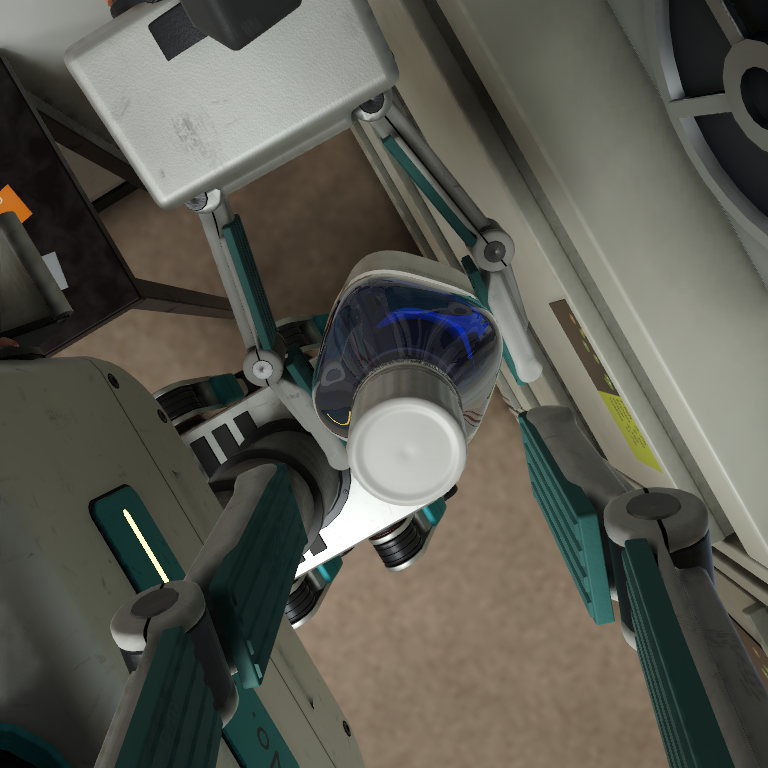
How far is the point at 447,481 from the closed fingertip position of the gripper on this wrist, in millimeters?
43

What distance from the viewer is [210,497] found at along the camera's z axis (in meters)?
0.54

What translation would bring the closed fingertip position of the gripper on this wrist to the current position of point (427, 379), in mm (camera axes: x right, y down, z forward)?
(8, -32, 53)

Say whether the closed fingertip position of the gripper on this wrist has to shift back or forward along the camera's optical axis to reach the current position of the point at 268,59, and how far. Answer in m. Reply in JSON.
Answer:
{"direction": "forward", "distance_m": 0.060}

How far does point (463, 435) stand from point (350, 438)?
0.110ft

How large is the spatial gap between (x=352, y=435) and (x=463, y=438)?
3.3 centimetres

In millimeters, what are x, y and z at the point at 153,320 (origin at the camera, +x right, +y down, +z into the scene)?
(-562, -155, 1703)

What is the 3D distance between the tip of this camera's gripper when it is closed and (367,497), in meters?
0.99

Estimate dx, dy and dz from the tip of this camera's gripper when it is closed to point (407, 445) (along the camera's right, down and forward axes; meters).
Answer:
(0.001, -0.012, 0.039)

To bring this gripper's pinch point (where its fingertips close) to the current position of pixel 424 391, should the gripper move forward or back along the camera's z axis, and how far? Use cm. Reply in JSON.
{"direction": "forward", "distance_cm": 3.9}

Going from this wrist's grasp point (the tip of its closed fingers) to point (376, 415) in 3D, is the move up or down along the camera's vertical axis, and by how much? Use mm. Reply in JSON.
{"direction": "up", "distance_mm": 21}

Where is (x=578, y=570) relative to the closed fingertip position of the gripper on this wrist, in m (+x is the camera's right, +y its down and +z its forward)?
(0.031, 0.005, -0.036)

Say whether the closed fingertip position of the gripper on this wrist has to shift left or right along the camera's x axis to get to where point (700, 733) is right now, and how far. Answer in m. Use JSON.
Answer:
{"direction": "right", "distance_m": 0.028}

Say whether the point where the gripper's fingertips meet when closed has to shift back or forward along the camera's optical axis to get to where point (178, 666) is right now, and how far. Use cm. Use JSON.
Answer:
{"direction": "back", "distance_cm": 5.6}

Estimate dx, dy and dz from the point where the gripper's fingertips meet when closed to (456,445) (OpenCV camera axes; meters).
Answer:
(0.015, -0.012, 0.038)

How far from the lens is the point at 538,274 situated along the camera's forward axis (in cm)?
56.4

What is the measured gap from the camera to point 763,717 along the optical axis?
8.3cm

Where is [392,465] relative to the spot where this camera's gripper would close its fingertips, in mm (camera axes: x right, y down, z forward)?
(-4, -6, 41)

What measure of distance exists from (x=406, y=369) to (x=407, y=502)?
44 mm

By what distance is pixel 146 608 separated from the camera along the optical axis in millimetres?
127
